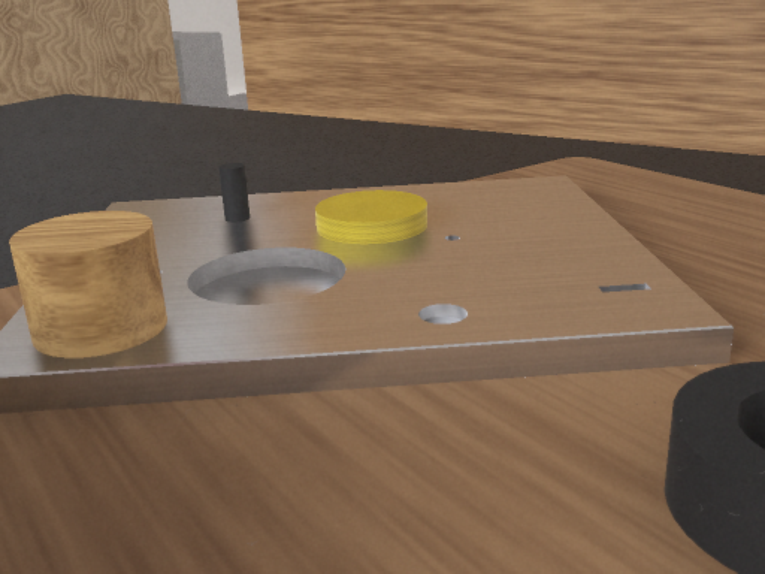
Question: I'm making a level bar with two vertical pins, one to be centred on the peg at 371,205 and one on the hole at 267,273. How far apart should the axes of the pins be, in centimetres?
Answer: 6

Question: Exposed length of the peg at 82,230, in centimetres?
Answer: 3

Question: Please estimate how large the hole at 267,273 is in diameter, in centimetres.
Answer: 5

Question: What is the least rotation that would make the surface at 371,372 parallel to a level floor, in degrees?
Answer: 90

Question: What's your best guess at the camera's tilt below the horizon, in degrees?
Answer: 22

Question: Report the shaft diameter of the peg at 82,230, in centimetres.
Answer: 4

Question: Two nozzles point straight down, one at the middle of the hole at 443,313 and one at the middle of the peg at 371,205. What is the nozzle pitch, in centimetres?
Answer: 9

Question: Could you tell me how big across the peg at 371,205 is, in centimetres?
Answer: 4

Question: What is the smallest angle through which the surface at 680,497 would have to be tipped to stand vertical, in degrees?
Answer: 0

